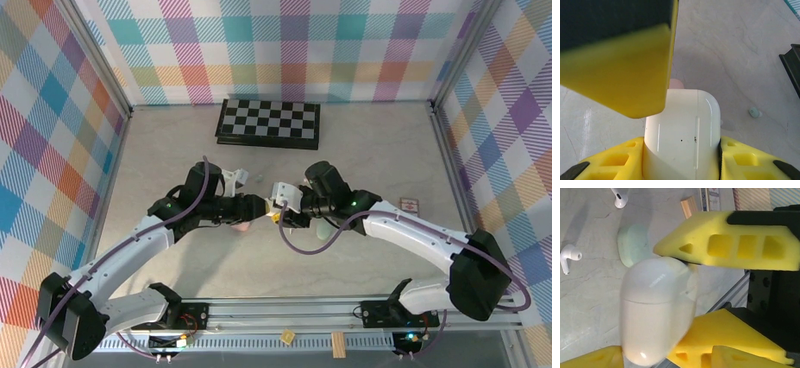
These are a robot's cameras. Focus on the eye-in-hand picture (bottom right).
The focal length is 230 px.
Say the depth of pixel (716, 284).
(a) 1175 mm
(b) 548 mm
b
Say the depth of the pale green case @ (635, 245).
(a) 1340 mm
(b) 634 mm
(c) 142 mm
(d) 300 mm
d
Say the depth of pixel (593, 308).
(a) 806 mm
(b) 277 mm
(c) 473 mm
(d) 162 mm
b
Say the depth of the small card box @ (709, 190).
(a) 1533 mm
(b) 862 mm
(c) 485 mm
c
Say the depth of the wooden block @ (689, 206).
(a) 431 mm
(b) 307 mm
a
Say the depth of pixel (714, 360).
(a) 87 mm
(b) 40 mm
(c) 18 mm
a
